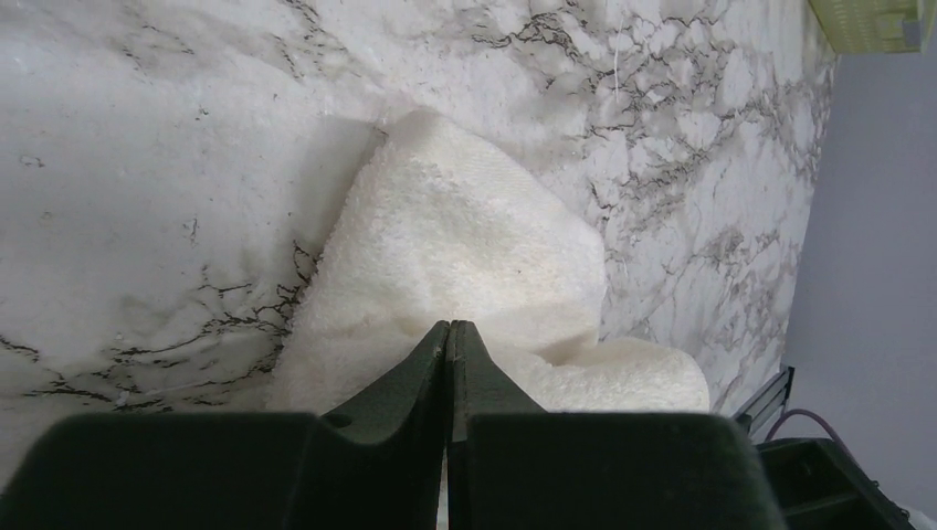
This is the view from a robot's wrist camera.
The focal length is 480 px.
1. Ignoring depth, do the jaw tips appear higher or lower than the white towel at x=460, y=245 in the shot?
lower
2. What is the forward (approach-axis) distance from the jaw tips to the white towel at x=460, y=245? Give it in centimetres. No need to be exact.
3 cm
